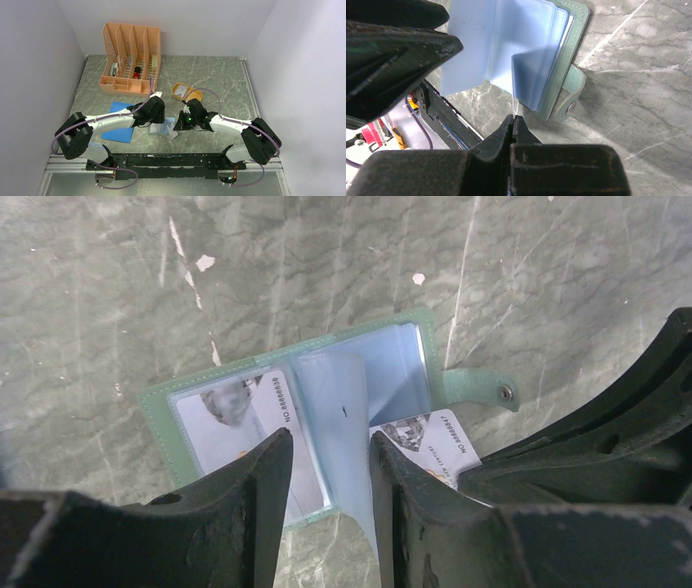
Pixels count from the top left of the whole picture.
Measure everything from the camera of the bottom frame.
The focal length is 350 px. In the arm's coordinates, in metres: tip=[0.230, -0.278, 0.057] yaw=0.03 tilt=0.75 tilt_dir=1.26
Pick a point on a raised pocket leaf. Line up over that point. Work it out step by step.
Raised pocket leaf: pixel (338, 392)
Where the gripper would land: (309, 410)
Offset right in the picture ≈ 0.013 m
Offset up in the picture ≈ 0.012 m
Picture right, in the arm's axes = (cos(yaw), sin(yaw)) = (cos(0.03), sin(0.03)) = (1.000, 0.030)
Picture up, in the arm's axes = (-sin(yaw), cos(yaw)) = (-0.030, 1.000)
Move = offset right · picture right + offset up · picture up = 0.013 · (1.000, 0.030) + 0.012 · (-0.030, 1.000) = (0.013, 0.012) m
New position = tip + move = (0.230, -0.278) + (0.013, 0.012) = (0.243, -0.266) m
Length of the move = √(0.013² + 0.012²) = 0.018 m
Lined up to begin with (within 0.02 m)? 0.018 < 0.02, so yes
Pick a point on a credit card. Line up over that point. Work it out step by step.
Credit card: pixel (216, 421)
Where the gripper would land: (309, 410)
Offset right in the picture ≈ -0.049 m
Offset up in the picture ≈ -0.005 m
Picture right, in the arm's axes = (cos(yaw), sin(yaw)) = (cos(0.03), sin(0.03)) = (1.000, 0.030)
Picture up, in the arm's axes = (-sin(yaw), cos(yaw)) = (-0.030, 1.000)
Move = offset right · picture right + offset up · picture up = -0.049 · (1.000, 0.030) + (-0.005) · (-0.030, 1.000) = (-0.049, -0.006) m
New position = tip + move = (0.230, -0.278) + (-0.049, -0.006) = (0.181, -0.284) m
Length of the move = √((-0.049)² + (-0.006)²) = 0.049 m
Lined up to begin with (within 0.02 m)? 0.049 ≥ 0.02, so no
